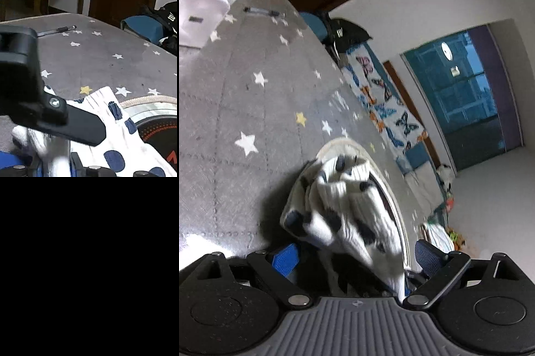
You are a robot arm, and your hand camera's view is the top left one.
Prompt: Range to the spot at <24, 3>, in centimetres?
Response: 351

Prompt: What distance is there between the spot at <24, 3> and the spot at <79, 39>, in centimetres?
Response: 346

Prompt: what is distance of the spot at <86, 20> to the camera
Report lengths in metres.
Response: 0.68

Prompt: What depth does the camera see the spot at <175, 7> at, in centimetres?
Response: 174

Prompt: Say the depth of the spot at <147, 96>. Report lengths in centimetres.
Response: 35

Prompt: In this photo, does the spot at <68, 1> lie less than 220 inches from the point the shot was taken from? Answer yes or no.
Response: Yes.

